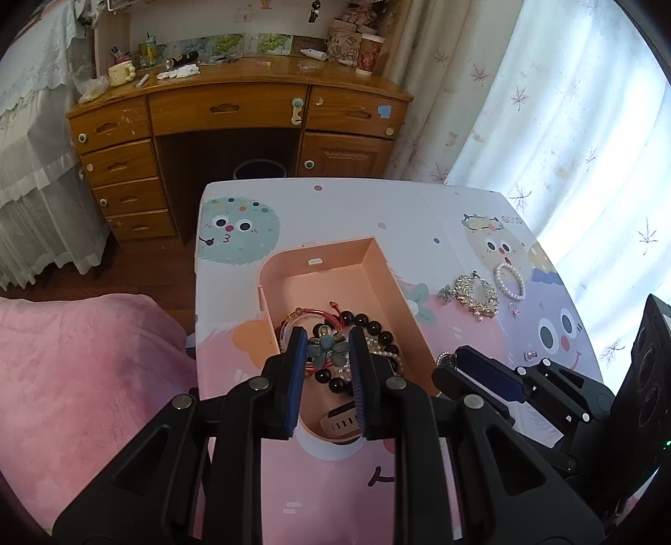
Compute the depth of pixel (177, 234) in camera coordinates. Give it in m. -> 1.014 m from the camera.
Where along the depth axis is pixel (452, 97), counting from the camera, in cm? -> Maybe 57.4 cm.
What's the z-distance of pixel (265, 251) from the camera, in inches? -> That's 12.3 in.
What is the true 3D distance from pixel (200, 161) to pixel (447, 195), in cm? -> The distance is about 89.2 cm.
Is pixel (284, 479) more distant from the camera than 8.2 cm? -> yep
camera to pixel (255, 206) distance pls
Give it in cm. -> Roughly 35.4 cm from the viewpoint.
